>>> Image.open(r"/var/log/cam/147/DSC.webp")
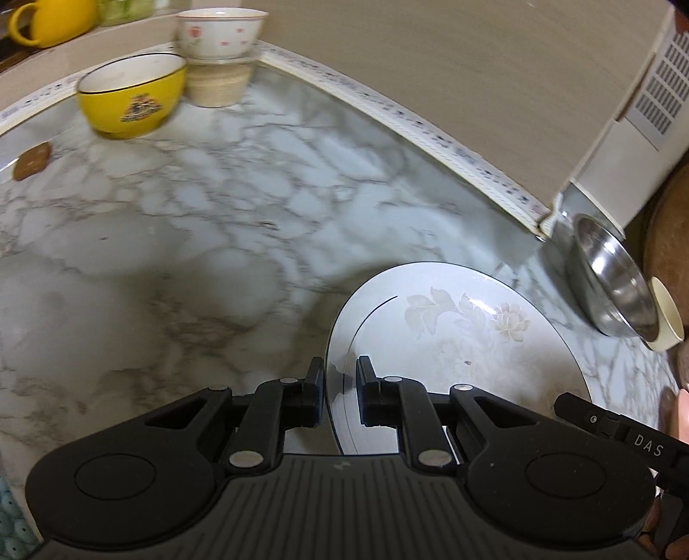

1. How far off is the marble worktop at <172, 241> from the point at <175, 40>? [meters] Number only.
0.330
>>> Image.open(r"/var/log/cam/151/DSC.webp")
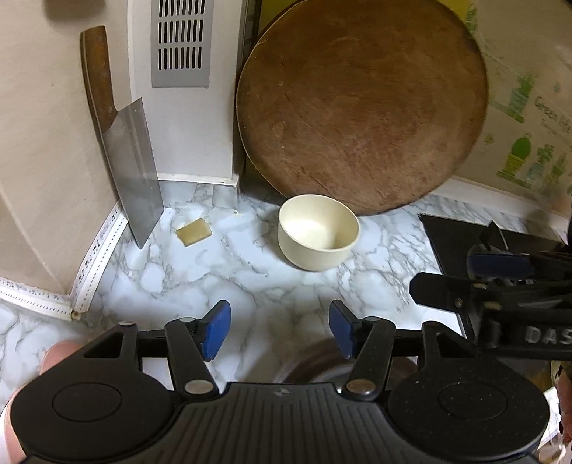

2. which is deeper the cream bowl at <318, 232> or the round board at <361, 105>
cream bowl
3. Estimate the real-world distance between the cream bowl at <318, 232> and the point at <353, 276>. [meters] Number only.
0.091
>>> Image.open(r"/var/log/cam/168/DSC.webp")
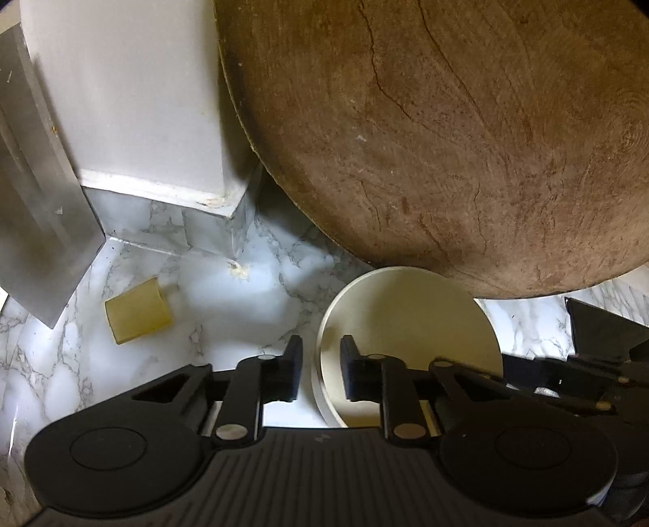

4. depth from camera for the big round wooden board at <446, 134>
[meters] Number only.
0.115
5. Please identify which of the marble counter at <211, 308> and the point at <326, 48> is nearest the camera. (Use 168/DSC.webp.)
point at <326, 48>
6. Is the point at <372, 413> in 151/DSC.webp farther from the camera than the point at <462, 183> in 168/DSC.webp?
No
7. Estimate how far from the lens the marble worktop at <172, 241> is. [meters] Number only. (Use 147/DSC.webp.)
0.221
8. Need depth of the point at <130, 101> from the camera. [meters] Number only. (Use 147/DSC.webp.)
0.222
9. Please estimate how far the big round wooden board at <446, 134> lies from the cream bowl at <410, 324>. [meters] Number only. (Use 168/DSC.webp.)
0.120
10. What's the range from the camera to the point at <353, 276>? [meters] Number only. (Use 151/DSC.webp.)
0.391
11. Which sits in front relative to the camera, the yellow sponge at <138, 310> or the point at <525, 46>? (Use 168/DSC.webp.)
point at <525, 46>
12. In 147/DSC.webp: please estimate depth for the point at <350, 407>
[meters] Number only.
0.147
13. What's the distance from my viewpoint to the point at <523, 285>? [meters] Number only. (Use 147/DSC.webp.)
0.293
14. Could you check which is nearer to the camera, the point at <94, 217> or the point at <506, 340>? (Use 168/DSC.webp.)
point at <94, 217>
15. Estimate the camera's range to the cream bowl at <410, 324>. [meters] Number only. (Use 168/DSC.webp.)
0.189
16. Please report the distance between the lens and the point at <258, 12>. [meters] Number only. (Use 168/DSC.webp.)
0.074
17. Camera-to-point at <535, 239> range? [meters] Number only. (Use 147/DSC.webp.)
0.258
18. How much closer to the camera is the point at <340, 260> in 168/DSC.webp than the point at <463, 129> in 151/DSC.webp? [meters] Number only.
0.109
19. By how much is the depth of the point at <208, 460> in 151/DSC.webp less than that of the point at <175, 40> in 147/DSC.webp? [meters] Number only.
0.267
